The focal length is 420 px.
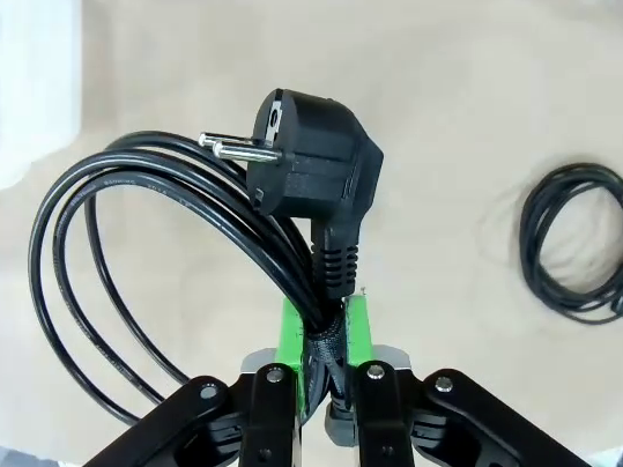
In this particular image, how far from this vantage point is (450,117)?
0.293 meters

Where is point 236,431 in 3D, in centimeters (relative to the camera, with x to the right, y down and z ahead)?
(-2.1, 5.3, 10.3)

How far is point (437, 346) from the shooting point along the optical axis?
0.345 m

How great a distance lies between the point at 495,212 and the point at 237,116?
0.212m

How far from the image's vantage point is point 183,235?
1.058ft

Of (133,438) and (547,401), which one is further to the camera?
(547,401)

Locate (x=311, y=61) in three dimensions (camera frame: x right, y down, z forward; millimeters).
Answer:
(-1, -124, 285)

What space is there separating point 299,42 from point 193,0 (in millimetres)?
88

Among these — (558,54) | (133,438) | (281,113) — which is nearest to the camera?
(133,438)

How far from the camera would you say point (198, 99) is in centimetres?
29.4

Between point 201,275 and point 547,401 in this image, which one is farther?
point 547,401

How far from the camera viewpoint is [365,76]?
0.942 ft

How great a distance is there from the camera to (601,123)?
287 millimetres

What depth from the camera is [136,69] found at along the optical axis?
28.7cm

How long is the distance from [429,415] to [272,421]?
1.62 inches

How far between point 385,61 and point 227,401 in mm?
258

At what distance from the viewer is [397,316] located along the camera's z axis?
33.8 centimetres
